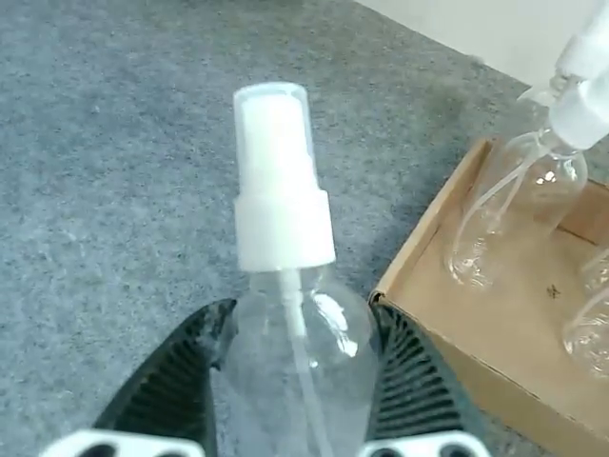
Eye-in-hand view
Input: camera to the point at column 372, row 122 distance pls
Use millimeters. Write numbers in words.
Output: Three hundred fifty millimetres.
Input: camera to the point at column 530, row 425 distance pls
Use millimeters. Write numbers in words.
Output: One hundred ninety-three millimetres.
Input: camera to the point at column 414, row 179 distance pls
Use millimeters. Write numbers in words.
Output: Three hundred eleven millimetres.
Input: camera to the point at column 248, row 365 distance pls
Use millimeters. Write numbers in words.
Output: One hundred two millimetres.
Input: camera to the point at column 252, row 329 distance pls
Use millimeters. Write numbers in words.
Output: One hundred three millimetres.
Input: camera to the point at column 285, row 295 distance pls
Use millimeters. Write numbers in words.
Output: Ninety-nine millimetres.
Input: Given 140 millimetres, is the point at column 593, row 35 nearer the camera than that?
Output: No.
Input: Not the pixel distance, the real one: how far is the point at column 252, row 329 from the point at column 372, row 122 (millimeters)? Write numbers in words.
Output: Two hundred seventy-eight millimetres.
